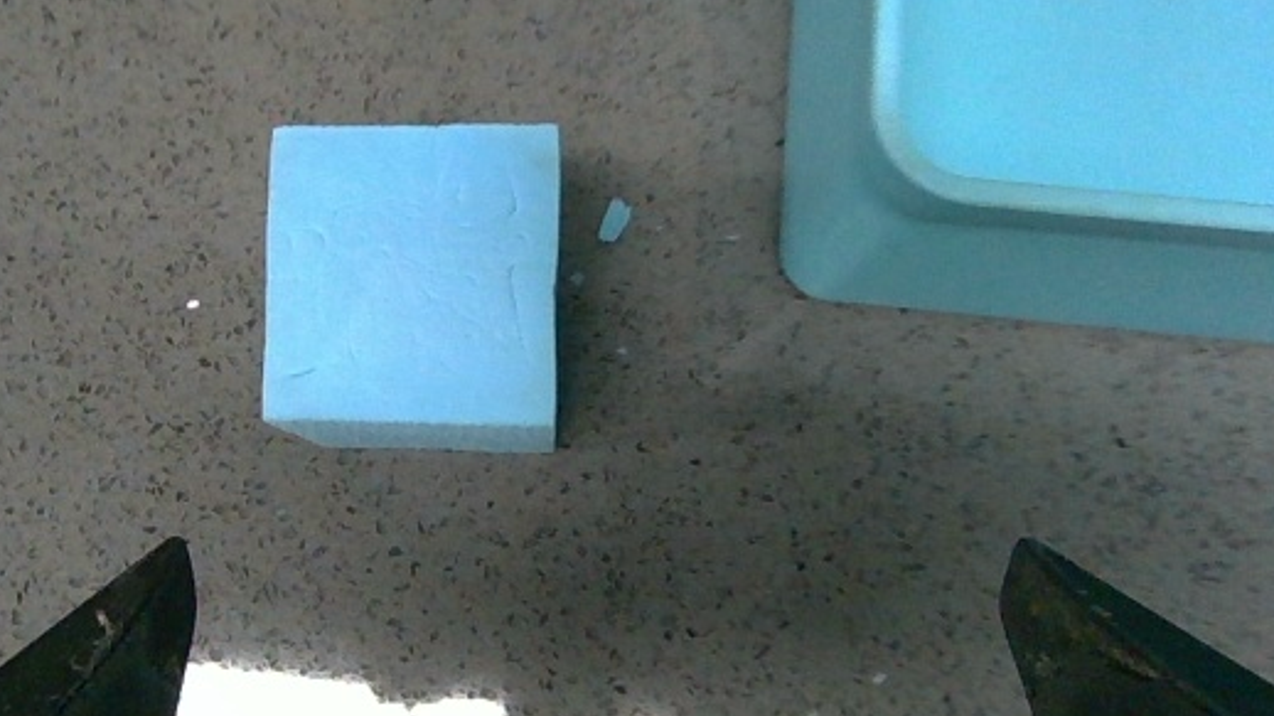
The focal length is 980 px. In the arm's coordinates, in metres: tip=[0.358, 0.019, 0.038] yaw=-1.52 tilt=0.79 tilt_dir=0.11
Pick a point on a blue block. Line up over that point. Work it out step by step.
Blue block: pixel (414, 234)
Where the gripper would land: (563, 590)
Error right in the picture ≈ -0.029 m
Error up in the picture ≈ 0.066 m
Picture right, in the arm's axes = (cos(yaw), sin(yaw)) = (cos(-1.52), sin(-1.52)) = (0.051, -0.999)
Picture up, in the arm's axes = (-sin(yaw), cos(yaw)) = (0.999, 0.051)
Move = error right × picture right + error up × picture up = -0.029 × (0.051, -0.999) + 0.066 × (0.999, 0.051) = (0.064, 0.032) m
Target = tip + move = (0.358, 0.019) + (0.064, 0.032) = (0.422, 0.051) m
Distance to move = √(0.064² + 0.032²) = 0.072 m
Lined up before the move (within 0.02 m)? 0.072 ≥ 0.02, so no
